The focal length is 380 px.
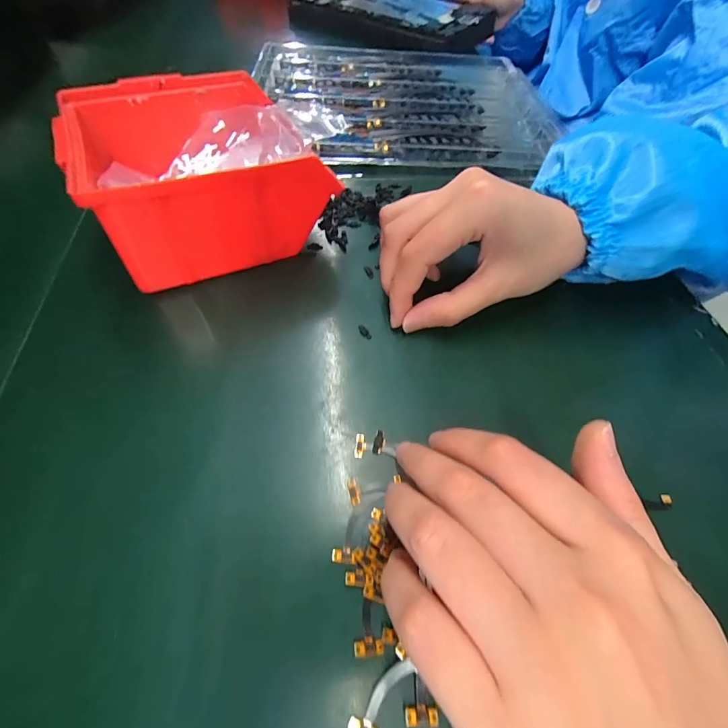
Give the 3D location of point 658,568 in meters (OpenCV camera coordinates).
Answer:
(0.079, 0.055, 0.102)

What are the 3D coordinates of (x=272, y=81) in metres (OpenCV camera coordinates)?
(-0.089, -0.275, 0.371)

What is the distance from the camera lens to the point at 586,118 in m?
0.597

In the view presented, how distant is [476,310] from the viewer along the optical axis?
205mm

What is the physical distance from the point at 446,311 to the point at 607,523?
12.4 centimetres

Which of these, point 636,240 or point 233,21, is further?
point 233,21

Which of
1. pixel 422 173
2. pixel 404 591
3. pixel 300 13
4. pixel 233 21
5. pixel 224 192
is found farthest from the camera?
pixel 233 21

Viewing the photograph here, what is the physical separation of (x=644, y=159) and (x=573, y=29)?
1.921ft

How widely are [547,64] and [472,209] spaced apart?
63.2 cm

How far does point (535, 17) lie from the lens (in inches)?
23.67

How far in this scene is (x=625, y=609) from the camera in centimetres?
9.2

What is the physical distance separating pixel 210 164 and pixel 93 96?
76 mm

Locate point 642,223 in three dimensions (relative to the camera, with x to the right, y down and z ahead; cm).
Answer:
(14.3, -7.3, 19.6)

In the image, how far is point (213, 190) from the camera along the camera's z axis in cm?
18.7

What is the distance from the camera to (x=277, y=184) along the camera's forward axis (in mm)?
201

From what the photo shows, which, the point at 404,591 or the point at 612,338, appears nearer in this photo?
the point at 404,591

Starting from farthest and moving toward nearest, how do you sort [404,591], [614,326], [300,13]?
[300,13]
[614,326]
[404,591]

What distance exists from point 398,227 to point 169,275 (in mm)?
132

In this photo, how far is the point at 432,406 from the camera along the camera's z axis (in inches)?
8.18

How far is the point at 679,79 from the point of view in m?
0.467

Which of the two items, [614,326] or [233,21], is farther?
[233,21]

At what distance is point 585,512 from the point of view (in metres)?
0.109

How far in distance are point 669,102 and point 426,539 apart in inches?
25.66
